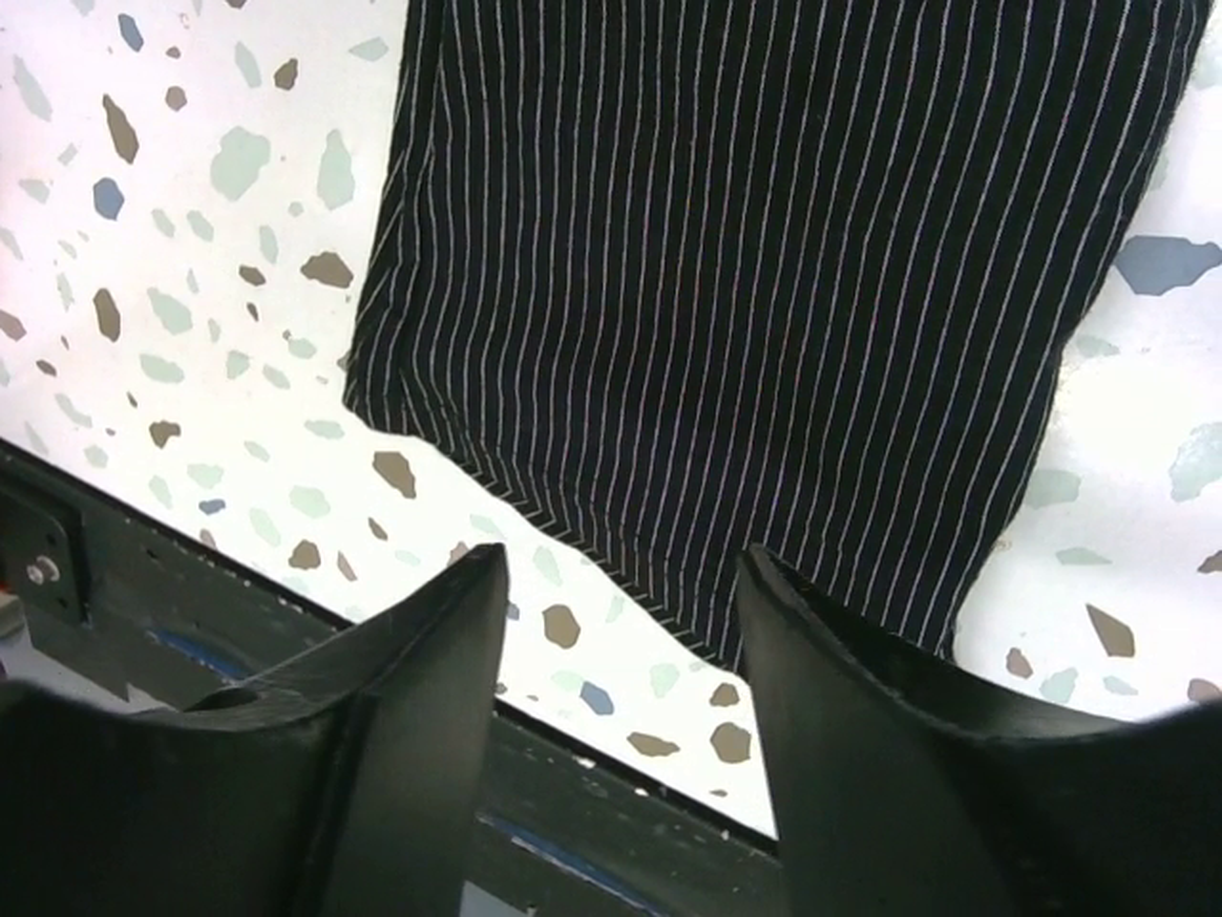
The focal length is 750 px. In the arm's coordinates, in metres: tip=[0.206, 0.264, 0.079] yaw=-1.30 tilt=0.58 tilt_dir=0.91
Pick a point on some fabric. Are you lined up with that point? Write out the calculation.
Fabric: at (736, 276)
Spot straight below the gripper: (704, 450)
Error right in the picture ≈ 0.006 m
Error up in the picture ≈ 0.046 m
Picture right, in the arm's axes = (cos(yaw), sin(yaw)) = (cos(-1.30), sin(-1.30)) = (0.267, -0.964)
Picture up, in the arm's axes = (-sin(yaw), cos(yaw)) = (0.964, 0.267)
Move = error right × picture right + error up × picture up = 0.006 × (0.267, -0.964) + 0.046 × (0.964, 0.267) = (0.046, 0.006) m
New position = tip + move = (0.206, 0.264) + (0.046, 0.006) = (0.252, 0.270) m
Length of the move = √(0.046² + 0.006²) = 0.046 m
Lined up (within 0.02 m)? 0.046 ≥ 0.02, so no
